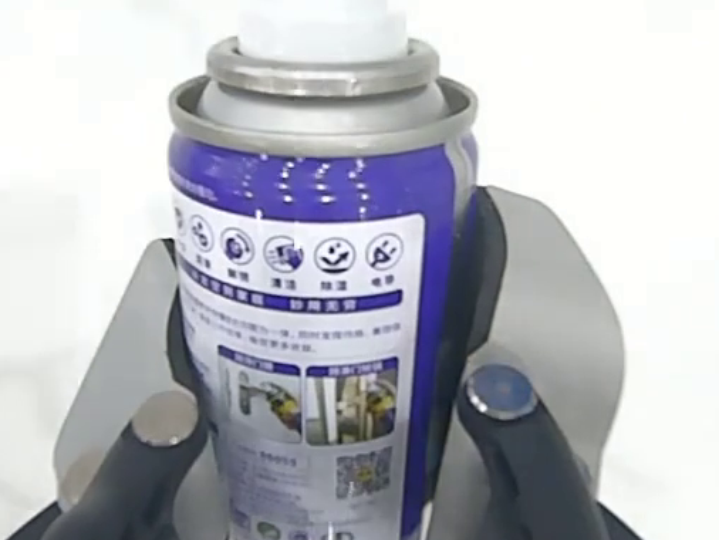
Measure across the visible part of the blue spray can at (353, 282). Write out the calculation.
True size: about 3.7 cm
Edge pixels: (181, 282), (451, 282)
Apparent size = 451 - 181 = 270 px
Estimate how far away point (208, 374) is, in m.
0.099
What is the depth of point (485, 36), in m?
0.180
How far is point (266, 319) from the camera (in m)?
0.090
